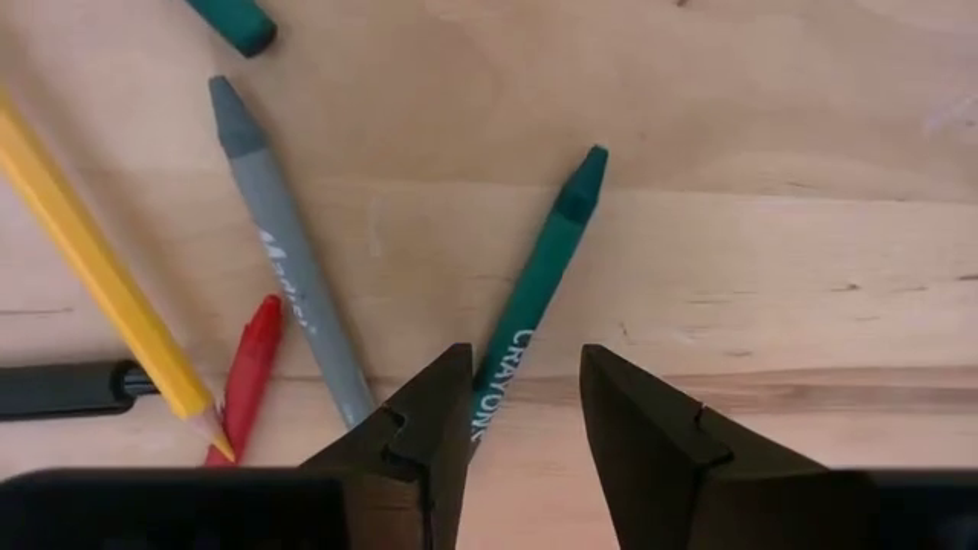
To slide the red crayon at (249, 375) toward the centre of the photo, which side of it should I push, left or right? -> left
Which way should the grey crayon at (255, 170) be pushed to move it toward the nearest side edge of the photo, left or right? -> left
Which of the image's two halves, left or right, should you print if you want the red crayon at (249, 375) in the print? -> left
